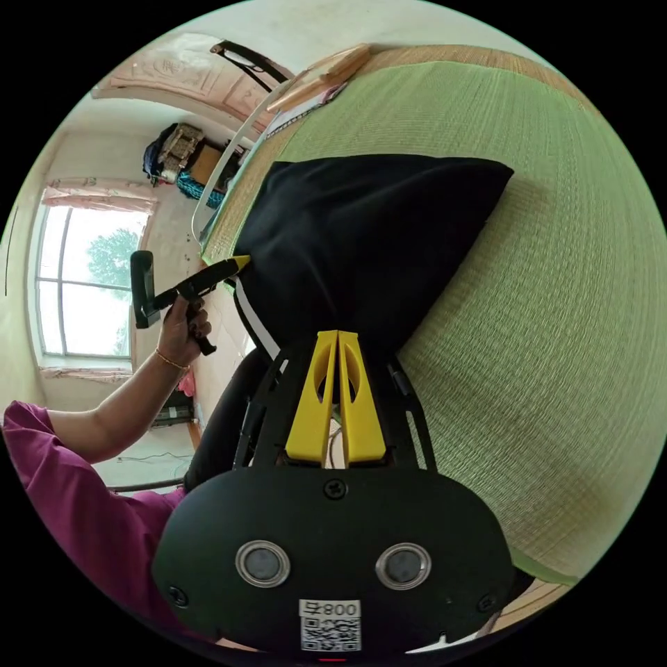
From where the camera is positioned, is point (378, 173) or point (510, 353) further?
point (378, 173)

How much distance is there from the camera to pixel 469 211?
154mm

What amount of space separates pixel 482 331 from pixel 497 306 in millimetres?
30

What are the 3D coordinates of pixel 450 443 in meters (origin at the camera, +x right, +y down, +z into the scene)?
(0.112, 0.102, 0.158)

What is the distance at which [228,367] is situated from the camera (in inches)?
79.68

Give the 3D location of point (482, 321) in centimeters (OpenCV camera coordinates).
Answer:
(13.8, -1.8, 15.5)

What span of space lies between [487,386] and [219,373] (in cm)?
265.8

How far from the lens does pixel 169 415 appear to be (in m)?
2.691

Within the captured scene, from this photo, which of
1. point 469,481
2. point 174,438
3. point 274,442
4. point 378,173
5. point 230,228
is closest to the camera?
point 274,442

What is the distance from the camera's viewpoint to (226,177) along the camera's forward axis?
153.5cm

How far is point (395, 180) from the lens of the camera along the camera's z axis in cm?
18.1

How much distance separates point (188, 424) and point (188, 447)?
572mm

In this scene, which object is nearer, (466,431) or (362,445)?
(362,445)

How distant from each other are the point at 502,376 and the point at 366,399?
14.9 centimetres

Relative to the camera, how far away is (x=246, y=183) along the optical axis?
551mm

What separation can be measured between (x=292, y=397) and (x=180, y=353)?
0.980 ft

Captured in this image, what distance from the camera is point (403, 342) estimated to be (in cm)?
20.5

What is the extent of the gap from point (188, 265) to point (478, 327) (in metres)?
3.598

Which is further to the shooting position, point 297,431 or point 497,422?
point 497,422

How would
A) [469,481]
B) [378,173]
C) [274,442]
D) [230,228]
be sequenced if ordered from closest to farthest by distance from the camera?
[274,442] → [469,481] → [378,173] → [230,228]

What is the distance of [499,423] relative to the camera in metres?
0.134

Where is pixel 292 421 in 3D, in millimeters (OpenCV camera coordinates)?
(-17, 31, 69)

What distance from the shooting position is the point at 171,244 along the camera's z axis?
2.088m
